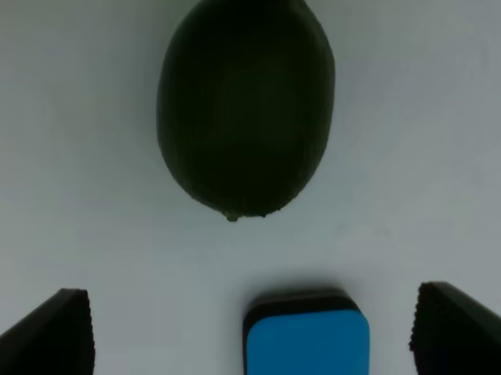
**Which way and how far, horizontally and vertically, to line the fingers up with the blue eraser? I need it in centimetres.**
2.8 cm right; 6.5 cm down

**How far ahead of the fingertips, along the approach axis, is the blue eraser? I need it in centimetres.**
6.4 cm

